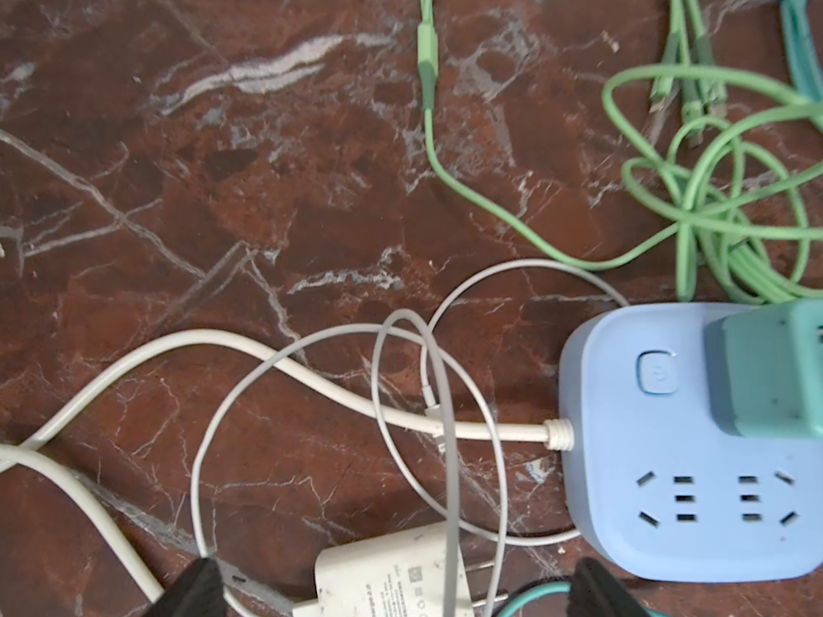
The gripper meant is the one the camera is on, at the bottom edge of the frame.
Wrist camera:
Input: According to the camera on the gripper, do we move up or down to point at the white plug at (377, 607)?
Output: Seen from the hand camera, aiming at the white plug at (377, 607) calls for a shift down.
Input: Work out how far left or right the teal adapter is from the claw. Use centimetres.
Output: The left-right offset of the teal adapter with respect to the end effector is 12.6 cm to the right.
Input: How far up or down in the gripper frame must the TCP shift to be aligned with the teal adapter, in centimetres?
Output: Measured in the wrist cam image, the teal adapter's vertical distance from the end effector's aim line is 1.0 cm up.
Input: what depth is the white plug at (377, 607) at
Use centimetres.
Output: The camera is separated from the white plug at (377, 607) by 19.1 cm.
Input: Measured only along the gripper's pointing direction, how far away from the fingertips is the teal adapter, in centimetres?
Output: Along where the gripper points, the separation between its tips and the teal adapter is 6.6 cm.
